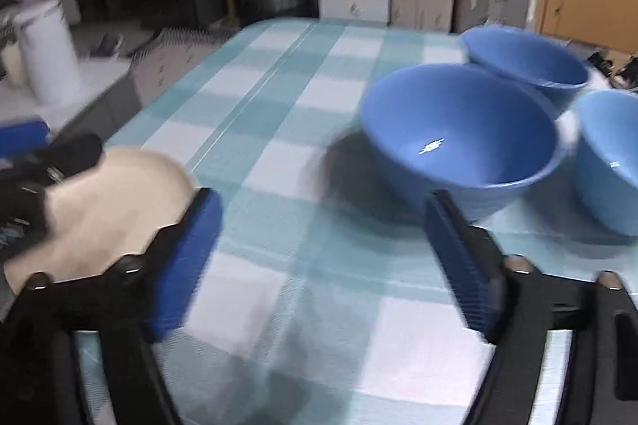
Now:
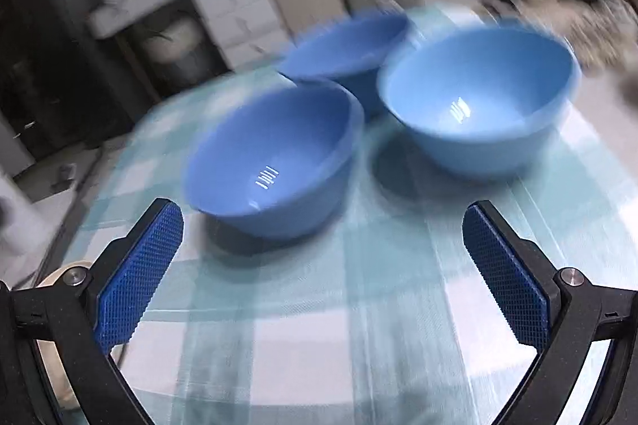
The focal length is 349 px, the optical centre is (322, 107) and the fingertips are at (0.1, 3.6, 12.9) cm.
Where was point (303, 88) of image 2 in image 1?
[505, 79]
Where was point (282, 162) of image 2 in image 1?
[450, 140]
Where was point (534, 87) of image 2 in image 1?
out of view
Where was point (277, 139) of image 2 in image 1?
[459, 118]
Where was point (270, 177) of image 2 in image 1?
[434, 152]
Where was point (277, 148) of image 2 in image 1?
[454, 126]
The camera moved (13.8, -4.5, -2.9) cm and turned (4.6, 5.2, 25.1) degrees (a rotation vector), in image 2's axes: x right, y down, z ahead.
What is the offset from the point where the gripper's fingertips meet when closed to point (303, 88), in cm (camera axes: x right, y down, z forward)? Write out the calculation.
In image 1: (505, 79)
Lens distortion: too large to triangulate
Depth ≈ 34.3 cm
Right of the camera = (x − centre x) × depth / focal length = (303 − 322) × 34.3 / 349 = -1.9 cm
Down from the camera = (y − centre y) × depth / focal length = (88 − 107) × 34.3 / 349 = -1.9 cm
From the fingertips = (right, down, depth) − fingertips = (-1.9, -1.9, 34.3) − (0.1, 3.6, 12.9) = (-2.0, -5.5, 21.4) cm
Would closing now pinch that exact spot? no
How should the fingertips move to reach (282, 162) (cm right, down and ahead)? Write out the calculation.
In image 1: (450, 140)
Lens distortion: small
Corrected for the turn = (450, 140) rotated by (-4.6, -5.2, -25.1) degrees = (424, 117)
Disparity in x = 424 − 282 = 142 px
Pixels from centre = 424 − 322 = 102 px
Depth = (focal length × move right − pixels from centre × move ahead) / disparity = (349 × 13.8 − 102 × (-2.9)) / 142 = (4816.2 − (-295.8)) / 142 = 5112 / 142 = 36.0 cm
Right of the camera = (x − centre x) × depth / focal length = (282 − 322) × 36.0 / 349 = -4.1 cm
Down from the camera = (y − centre y) × depth / focal length = (162 − 107) × 36.0 / 349 = 5.7 cm
From the fingertips = (right, down, depth) − fingertips = (-4.1, 5.7, 36.0) − (0.1, 3.6, 12.9) = (-4.2, 2.1, 23.1) cm
Would closing now pinch that exact spot? no
